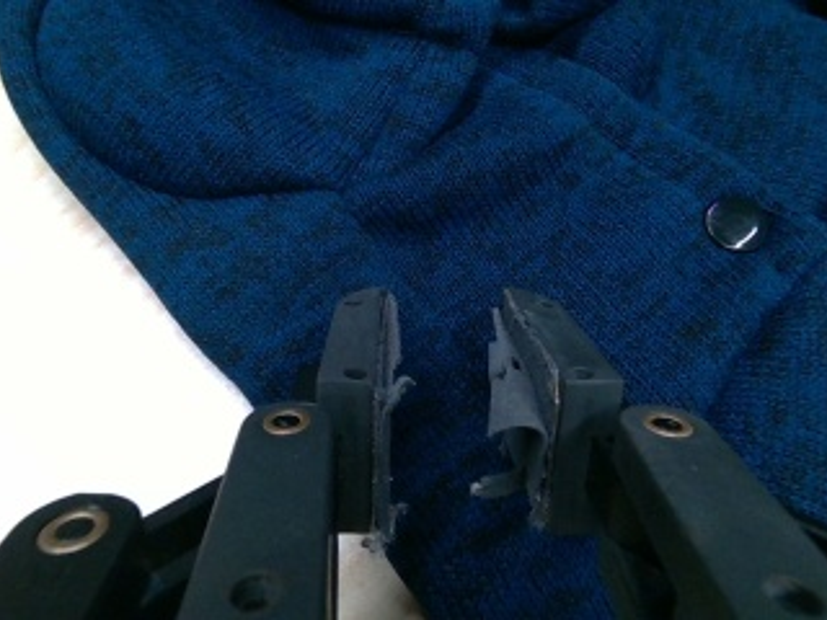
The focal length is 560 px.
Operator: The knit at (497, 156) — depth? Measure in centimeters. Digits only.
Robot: 12
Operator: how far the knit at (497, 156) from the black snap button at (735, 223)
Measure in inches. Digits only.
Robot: 2
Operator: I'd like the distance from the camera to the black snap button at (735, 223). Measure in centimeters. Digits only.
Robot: 12
